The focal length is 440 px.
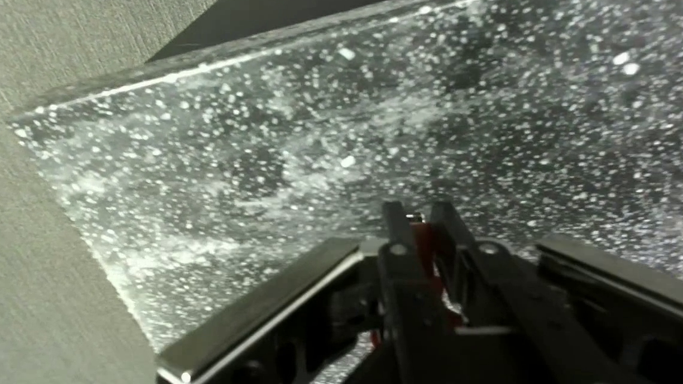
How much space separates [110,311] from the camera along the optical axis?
127.8 centimetres

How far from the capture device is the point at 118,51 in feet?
3.097

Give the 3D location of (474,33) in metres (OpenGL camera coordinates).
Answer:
(0.055, 0.065, -0.180)

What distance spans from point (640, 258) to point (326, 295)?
204 mm

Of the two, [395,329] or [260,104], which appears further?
[260,104]

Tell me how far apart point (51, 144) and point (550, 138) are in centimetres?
22.2

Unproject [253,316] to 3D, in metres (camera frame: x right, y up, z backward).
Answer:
(-0.020, -0.028, -0.100)

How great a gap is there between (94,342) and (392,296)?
1.506 m

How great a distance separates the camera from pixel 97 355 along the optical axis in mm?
1357

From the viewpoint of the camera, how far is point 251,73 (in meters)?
0.183

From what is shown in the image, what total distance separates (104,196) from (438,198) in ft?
0.516

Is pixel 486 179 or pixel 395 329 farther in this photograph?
pixel 486 179

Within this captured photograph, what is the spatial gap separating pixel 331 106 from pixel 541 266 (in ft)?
0.354

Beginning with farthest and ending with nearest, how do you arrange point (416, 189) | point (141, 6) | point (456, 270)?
point (141, 6), point (416, 189), point (456, 270)

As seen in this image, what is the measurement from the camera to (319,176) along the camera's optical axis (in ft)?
0.673

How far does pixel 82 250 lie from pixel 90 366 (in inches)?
17.60

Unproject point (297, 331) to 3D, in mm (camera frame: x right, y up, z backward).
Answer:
(-10, -32, -101)

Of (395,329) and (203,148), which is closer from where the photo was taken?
(395,329)

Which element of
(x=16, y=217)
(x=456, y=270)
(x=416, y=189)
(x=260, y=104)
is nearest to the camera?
(x=456, y=270)

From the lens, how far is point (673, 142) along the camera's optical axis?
0.203m

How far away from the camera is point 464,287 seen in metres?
0.133

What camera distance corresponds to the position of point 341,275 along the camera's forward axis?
116 millimetres

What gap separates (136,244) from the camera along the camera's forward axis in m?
0.218
